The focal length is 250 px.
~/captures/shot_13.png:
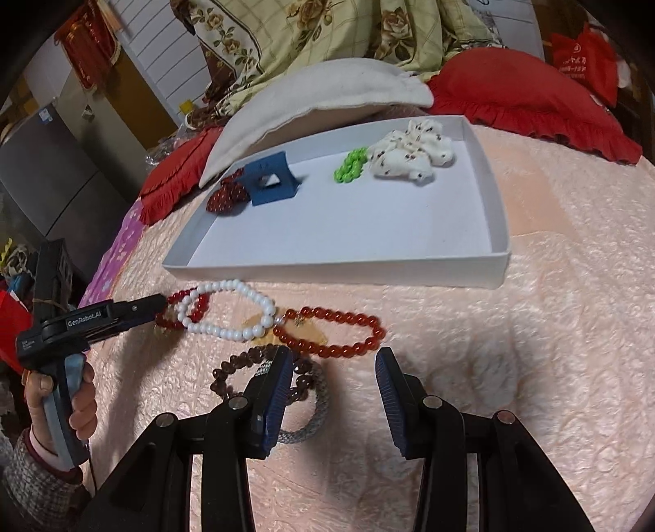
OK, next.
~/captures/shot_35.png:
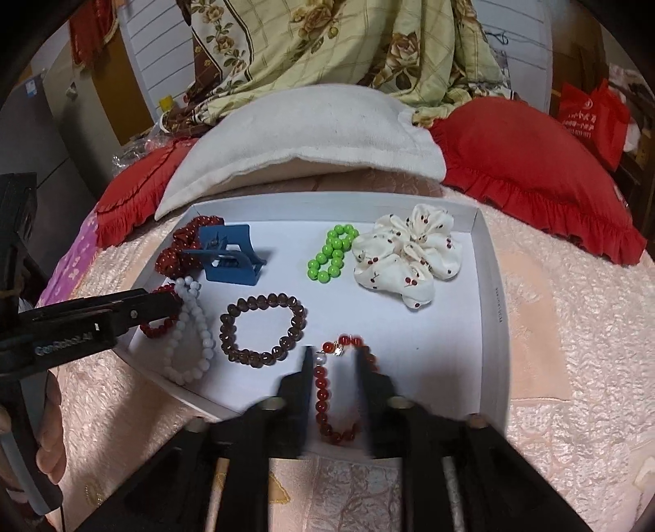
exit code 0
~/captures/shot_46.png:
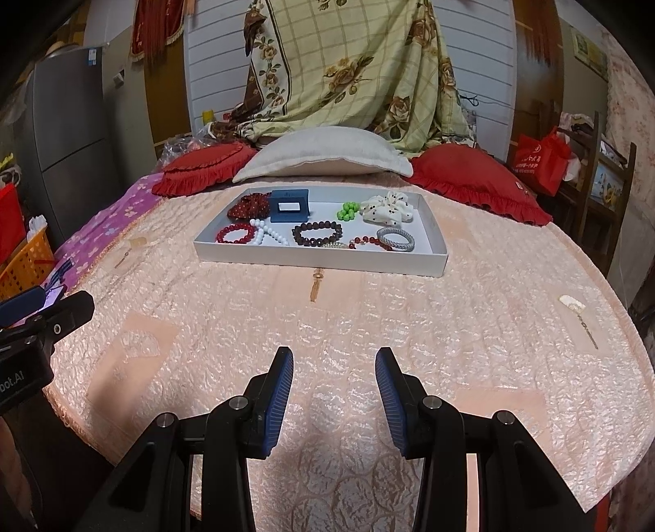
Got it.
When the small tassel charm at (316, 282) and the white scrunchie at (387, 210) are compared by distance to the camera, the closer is the small tassel charm.
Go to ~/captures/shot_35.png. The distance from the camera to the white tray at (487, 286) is seventeen centimetres.
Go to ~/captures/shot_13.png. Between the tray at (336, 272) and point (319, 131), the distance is twenty-nine centimetres.
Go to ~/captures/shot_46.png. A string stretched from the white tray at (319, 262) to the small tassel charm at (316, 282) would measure three centimetres.
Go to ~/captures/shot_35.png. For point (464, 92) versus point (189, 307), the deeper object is point (464, 92).
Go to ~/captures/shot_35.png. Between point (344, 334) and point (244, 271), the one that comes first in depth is point (344, 334).
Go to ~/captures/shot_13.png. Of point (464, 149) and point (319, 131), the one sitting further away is point (319, 131).
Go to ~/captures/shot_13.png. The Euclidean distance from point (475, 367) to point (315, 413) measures nine centimetres.
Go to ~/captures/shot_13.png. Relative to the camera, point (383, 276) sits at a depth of sixteen centimetres.
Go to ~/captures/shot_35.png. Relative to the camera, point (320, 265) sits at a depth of twenty-two centimetres.
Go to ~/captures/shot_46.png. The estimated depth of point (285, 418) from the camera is seventeen centimetres.
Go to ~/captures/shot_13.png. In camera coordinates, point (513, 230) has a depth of fifteen centimetres.
